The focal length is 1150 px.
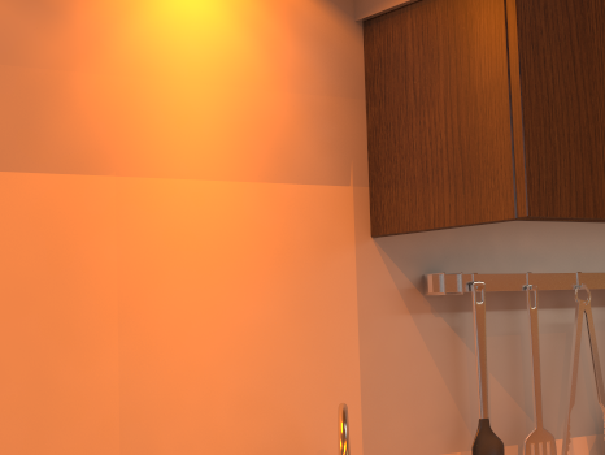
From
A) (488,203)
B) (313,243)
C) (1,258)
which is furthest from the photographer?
(313,243)

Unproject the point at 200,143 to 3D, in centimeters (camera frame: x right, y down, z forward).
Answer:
(-13, -11, 146)

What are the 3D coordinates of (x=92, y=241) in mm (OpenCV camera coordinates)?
(-248, 16, 1371)

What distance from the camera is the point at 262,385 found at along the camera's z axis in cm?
148

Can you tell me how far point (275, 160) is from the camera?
4.99 feet

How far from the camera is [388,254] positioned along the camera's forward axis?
161cm

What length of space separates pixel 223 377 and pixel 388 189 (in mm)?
342

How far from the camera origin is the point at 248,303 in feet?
4.86

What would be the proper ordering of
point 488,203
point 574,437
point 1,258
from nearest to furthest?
point 1,258 < point 488,203 < point 574,437

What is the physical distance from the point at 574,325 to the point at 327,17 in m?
0.60

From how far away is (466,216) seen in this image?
1.43 meters

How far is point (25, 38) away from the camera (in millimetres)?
1342

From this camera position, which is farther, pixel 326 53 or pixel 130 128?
pixel 326 53

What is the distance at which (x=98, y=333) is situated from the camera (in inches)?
53.7

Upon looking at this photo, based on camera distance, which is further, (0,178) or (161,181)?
(161,181)

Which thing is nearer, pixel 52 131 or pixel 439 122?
pixel 52 131

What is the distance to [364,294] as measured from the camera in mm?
1584

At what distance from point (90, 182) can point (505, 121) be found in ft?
1.65

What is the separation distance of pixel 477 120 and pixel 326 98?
0.25m

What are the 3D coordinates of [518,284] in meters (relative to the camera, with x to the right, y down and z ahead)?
(0.32, 0.08, 1.69)

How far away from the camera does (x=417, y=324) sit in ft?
5.35

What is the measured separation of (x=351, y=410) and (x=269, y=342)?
0.16 meters

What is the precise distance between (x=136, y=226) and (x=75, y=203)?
0.08 meters
